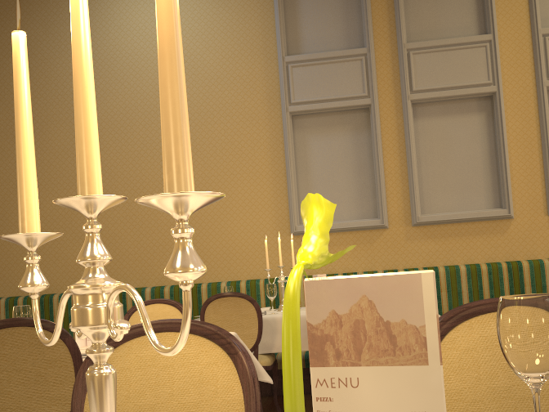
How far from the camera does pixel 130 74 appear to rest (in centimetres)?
751

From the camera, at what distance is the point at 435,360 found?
0.59 metres

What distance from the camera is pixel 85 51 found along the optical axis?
2.29 ft

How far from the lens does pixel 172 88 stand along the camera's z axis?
562mm

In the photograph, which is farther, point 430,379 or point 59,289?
point 59,289

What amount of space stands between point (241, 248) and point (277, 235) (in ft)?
1.26

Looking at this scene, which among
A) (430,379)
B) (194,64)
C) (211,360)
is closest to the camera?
(430,379)

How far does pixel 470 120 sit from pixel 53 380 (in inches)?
216

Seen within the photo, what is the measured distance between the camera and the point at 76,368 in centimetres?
262

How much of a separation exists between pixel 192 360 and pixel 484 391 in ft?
2.10

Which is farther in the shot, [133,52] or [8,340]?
[133,52]

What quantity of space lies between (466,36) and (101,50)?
3.68 meters

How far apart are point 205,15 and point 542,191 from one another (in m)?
3.75

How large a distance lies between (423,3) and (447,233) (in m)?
2.29

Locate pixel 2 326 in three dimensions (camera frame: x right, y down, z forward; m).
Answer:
(-0.99, 0.44, 2.60)

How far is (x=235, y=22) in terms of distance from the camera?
293 inches

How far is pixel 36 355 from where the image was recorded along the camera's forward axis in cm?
263

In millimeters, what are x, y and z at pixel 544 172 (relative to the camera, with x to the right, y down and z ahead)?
(2566, -311, 6957)

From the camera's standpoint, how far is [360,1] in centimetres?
738

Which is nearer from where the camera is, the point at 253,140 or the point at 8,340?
the point at 8,340

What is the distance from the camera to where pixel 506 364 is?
5.05ft

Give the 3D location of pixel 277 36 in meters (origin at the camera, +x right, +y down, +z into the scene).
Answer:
(0.03, -1.69, 7.33)

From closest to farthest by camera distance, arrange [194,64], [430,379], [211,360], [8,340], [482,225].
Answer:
[430,379] < [211,360] < [8,340] < [482,225] < [194,64]
